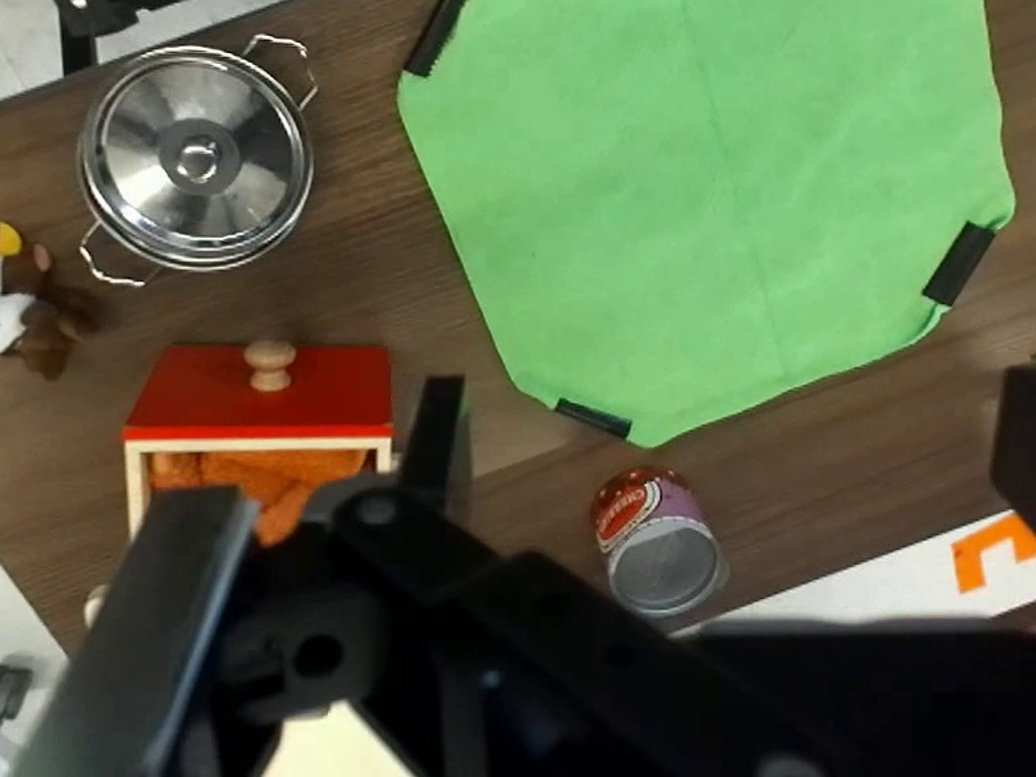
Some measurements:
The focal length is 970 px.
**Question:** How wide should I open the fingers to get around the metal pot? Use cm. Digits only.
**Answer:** 10.0

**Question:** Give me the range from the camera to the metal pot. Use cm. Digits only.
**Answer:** 44.1

